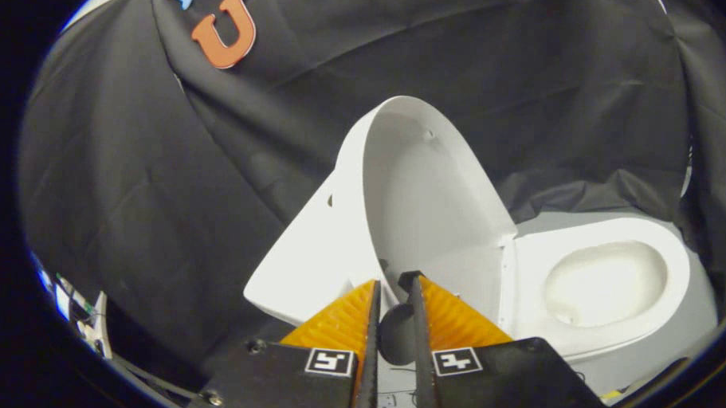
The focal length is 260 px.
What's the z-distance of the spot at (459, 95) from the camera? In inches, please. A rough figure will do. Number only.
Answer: 28
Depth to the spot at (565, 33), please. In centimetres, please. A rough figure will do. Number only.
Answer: 43
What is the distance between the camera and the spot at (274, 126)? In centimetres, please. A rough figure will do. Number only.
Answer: 85
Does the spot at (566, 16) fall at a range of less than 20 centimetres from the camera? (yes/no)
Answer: No.
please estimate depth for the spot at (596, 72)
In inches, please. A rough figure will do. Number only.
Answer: 19
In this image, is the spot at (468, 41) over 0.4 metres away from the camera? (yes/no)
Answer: Yes.
